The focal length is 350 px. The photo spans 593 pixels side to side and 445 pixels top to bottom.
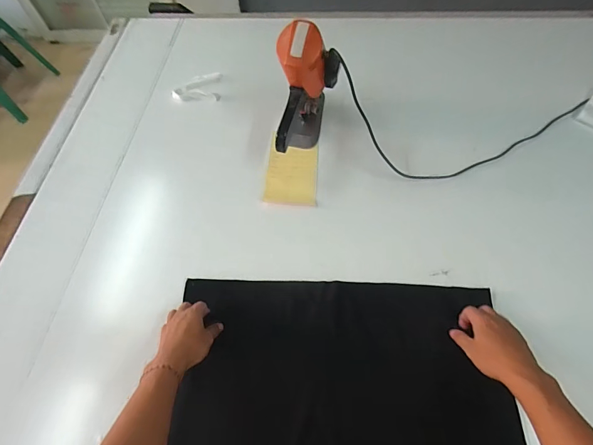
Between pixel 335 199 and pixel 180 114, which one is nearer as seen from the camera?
pixel 335 199

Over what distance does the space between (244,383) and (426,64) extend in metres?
0.684

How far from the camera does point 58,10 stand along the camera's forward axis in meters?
1.941

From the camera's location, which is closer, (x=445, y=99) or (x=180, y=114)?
(x=445, y=99)

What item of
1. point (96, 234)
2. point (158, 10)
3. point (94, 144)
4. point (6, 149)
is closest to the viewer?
point (96, 234)

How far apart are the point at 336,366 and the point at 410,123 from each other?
1.679ft

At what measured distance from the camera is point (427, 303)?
57.9cm

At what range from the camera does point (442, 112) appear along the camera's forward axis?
0.735m

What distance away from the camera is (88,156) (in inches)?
31.10

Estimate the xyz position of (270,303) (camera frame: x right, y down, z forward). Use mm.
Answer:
(-45, 139, 599)

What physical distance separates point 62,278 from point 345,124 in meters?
0.660

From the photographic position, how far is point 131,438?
336 mm

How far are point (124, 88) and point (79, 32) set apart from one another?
163.1 cm

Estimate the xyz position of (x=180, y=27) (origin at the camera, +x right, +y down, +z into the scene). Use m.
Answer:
(-0.321, -0.537, 0.966)

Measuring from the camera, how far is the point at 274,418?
517 millimetres

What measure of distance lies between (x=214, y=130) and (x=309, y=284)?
0.436 m

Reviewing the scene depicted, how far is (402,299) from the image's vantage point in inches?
23.17

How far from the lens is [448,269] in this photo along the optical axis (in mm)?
632

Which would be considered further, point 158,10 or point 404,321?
point 158,10

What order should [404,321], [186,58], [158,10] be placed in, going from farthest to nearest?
[158,10] → [186,58] → [404,321]

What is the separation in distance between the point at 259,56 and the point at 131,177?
1.545 feet

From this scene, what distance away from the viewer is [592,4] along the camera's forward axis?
1.276 meters

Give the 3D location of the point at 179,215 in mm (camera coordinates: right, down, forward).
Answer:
(-245, -15, 734)
